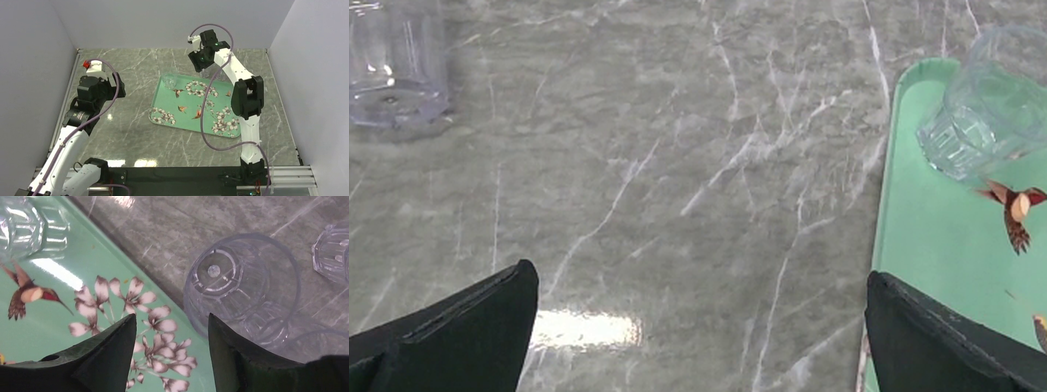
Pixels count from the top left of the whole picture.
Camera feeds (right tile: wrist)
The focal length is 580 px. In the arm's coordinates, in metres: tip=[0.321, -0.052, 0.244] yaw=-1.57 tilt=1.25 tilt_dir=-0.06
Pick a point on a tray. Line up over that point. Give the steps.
Tray: at (947, 254)
Where the gripper would land: (649, 369)
Error right in the image ~ 0.209 m
Error up in the image ~ 0.084 m
Image right, in the arm's axes = (cos(yaw), sin(yaw)) = (cos(-1.57), sin(-1.57)) = (0.001, -1.000)
Image up, in the arm's axes = (-sin(yaw), cos(yaw)) = (1.000, 0.001)
Move = error right * image right + error up * image up = 0.209 * (0.001, -1.000) + 0.084 * (1.000, 0.001) = (0.084, -0.209) m
Target = tip + move = (0.321, -0.052) + (0.084, -0.209) = (0.405, -0.261) m
Length of the move = sqrt(0.084**2 + (-0.209)**2) = 0.225 m
Lined up to begin with (within 0.02 m)? 0.225 >= 0.02, so no
